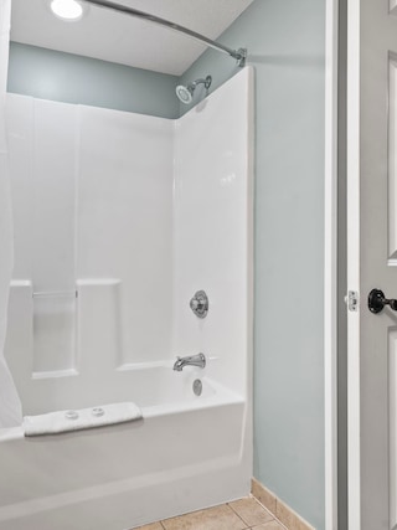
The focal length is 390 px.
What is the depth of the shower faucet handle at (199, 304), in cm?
213.9
